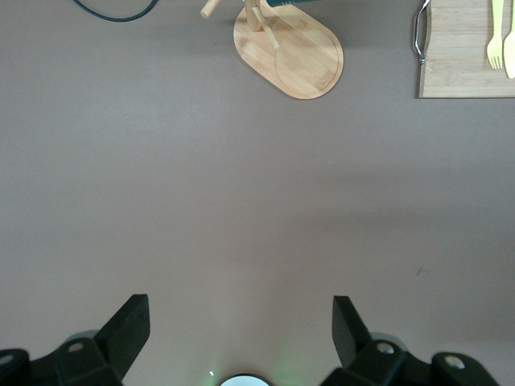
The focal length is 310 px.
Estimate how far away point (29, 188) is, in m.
0.643
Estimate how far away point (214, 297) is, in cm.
68.2
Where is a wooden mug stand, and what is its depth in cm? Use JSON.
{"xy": [299, 64], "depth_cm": 58.5}
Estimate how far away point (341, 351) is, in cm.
13.1
